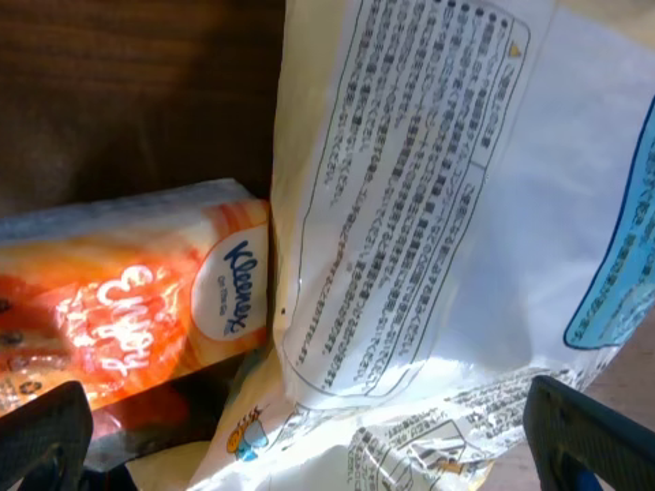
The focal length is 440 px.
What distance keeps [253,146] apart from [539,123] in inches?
3.04

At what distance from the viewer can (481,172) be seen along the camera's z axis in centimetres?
8.9

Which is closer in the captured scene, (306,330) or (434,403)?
(306,330)

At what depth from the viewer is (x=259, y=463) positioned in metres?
0.111

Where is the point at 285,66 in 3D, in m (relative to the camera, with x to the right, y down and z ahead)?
(-0.010, -0.042, 0.102)

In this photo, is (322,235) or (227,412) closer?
(322,235)

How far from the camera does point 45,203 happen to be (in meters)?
0.142

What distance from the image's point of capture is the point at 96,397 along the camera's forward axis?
0.113 m

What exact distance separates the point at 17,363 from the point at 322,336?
69 millimetres

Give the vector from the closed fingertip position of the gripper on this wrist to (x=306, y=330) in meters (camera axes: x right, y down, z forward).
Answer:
(0.000, -0.015, 0.003)

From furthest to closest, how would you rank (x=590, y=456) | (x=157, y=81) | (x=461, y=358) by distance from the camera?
(x=157, y=81) > (x=461, y=358) > (x=590, y=456)

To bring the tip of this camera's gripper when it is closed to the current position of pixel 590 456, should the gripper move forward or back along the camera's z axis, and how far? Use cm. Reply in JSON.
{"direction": "back", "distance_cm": 1.9}

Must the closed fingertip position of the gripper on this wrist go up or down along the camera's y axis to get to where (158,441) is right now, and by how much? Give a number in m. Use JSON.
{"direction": "down", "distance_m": 0.042}

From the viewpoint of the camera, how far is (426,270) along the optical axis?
0.296 feet

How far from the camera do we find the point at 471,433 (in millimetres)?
132

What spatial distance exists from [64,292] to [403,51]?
0.286ft

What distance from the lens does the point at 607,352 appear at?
0.109 m

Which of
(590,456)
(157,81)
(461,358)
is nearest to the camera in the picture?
(590,456)

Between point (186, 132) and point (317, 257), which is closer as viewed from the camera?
point (317, 257)

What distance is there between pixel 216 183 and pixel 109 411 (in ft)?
0.291

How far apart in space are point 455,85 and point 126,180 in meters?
0.103

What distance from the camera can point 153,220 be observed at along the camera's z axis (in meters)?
0.109

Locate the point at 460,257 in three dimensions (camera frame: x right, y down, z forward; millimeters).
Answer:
(27, 2, 91)

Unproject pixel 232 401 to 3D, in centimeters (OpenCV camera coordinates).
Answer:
(-2.9, 4.8, 13.6)

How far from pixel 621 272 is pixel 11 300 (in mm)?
130

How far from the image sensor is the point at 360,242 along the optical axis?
9.1 centimetres

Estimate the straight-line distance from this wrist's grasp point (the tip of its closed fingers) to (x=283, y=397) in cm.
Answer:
1.2
